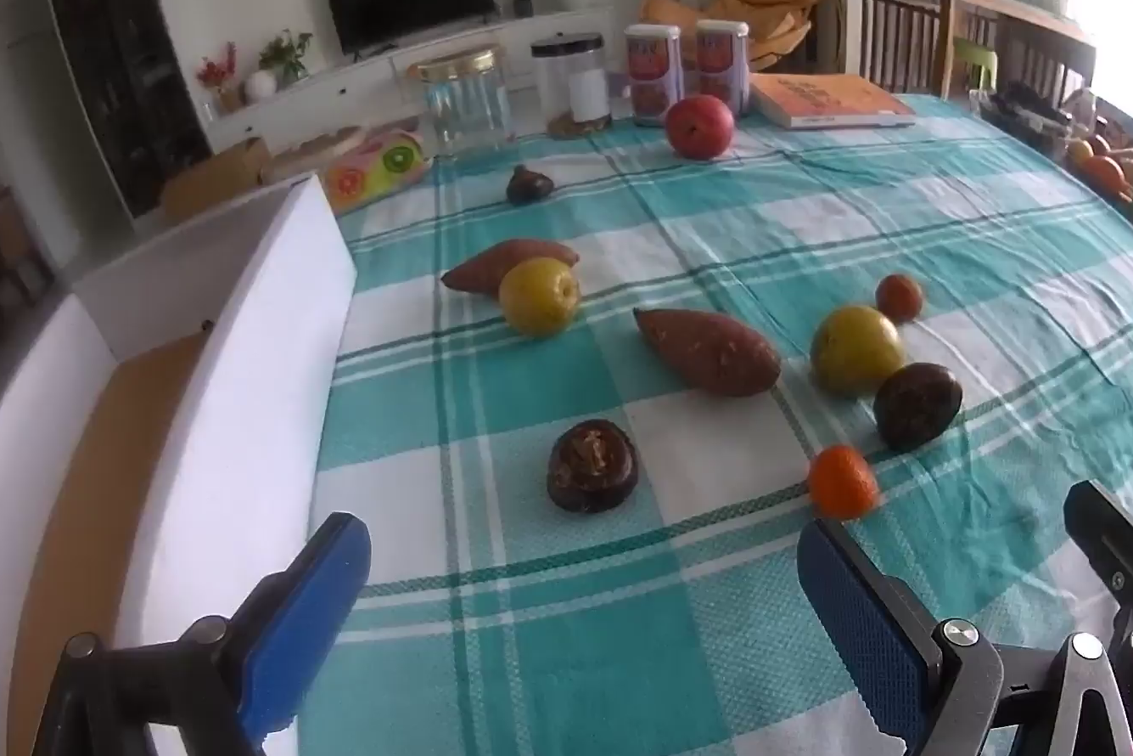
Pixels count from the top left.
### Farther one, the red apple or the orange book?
The orange book

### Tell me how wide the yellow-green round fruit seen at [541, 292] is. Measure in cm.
About 4.8 centimetres

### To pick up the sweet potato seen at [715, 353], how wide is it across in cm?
About 3.9 centimetres

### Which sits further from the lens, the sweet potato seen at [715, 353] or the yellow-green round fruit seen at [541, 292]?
The yellow-green round fruit

